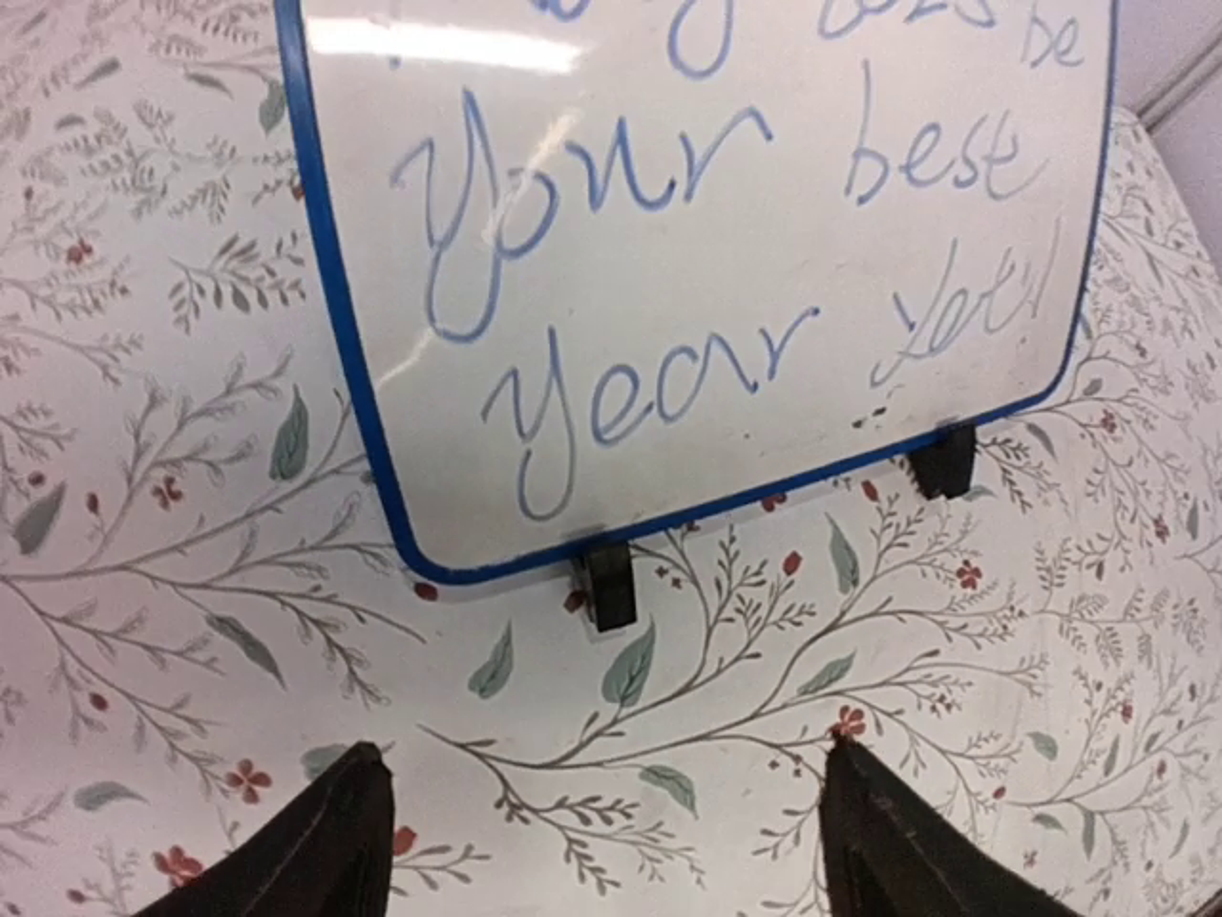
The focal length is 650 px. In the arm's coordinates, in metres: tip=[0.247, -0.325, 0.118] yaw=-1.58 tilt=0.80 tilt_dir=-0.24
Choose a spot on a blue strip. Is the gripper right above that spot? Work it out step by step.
Blue strip: pixel (291, 29)
Spot straight below the gripper: (528, 721)
Error right in the image ≈ -0.071 m
Error up in the image ≈ 0.134 m
Image right, in the arm's axes = (cos(yaw), sin(yaw)) = (cos(-1.58), sin(-1.58)) = (-0.009, -1.000)
Image up, in the arm's axes = (-sin(yaw), cos(yaw)) = (1.000, -0.009)
Move = error right · image right + error up · image up = -0.071 · (-0.009, -1.000) + 0.134 · (1.000, -0.009) = (0.135, 0.070) m
Goal = tip + move = (0.247, -0.325) + (0.135, 0.070) = (0.382, -0.255) m
Distance to move = √(0.135² + 0.070²) = 0.152 m
Lined up (within 0.02 m)? 0.152 ≥ 0.02, so no
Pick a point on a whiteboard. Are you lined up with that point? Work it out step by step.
Whiteboard: pixel (669, 262)
Spot straight below the gripper: (528, 721)
Error right in the image ≈ 0.023 m
Error up in the image ≈ 0.117 m
Image right, in the arm's axes = (cos(yaw), sin(yaw)) = (cos(-1.58), sin(-1.58)) = (-0.009, -1.000)
Image up, in the arm's axes = (-sin(yaw), cos(yaw)) = (1.000, -0.009)
Move = error right · image right + error up · image up = 0.023 · (-0.009, -1.000) + 0.117 · (1.000, -0.009) = (0.117, -0.024) m
Goal = tip + move = (0.247, -0.325) + (0.117, -0.024) = (0.364, -0.349) m
Distance to move = √(0.117² + (-0.024)²) = 0.119 m
Lined up (within 0.02 m)? 0.119 ≥ 0.02, so no
